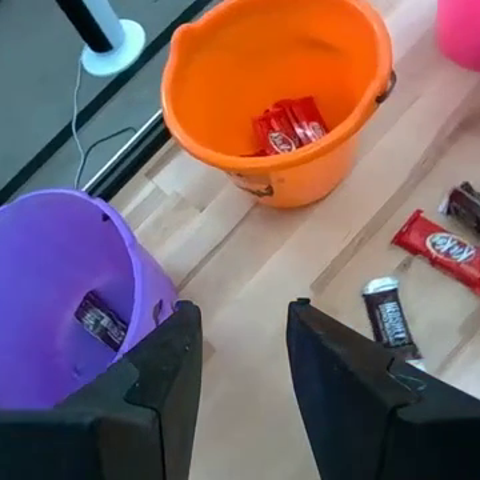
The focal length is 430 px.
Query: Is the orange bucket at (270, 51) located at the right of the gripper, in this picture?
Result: yes
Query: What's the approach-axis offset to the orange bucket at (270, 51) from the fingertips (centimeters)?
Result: 32.0
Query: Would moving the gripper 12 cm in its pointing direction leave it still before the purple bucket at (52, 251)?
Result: yes
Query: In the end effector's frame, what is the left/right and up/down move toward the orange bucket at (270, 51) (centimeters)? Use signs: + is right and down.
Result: [4.5, -8.6]
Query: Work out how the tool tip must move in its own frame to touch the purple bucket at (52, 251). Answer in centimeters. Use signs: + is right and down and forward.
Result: [-15.0, 8.4, 26.8]
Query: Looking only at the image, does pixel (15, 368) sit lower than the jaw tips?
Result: yes
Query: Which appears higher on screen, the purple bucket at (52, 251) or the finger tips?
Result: the purple bucket at (52, 251)
